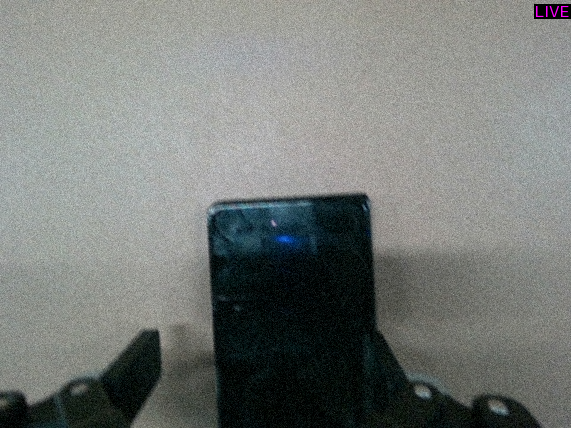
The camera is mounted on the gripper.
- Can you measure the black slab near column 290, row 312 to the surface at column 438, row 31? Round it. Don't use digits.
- six inches
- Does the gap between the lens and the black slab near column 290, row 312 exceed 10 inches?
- no
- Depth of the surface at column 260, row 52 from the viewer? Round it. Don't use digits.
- six inches
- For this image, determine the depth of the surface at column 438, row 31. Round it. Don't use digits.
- six inches
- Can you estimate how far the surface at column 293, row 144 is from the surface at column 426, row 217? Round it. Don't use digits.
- three inches
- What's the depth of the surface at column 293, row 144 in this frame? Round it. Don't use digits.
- six inches
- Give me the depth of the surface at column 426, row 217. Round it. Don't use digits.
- six inches
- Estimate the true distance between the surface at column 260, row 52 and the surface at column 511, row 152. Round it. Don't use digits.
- five inches
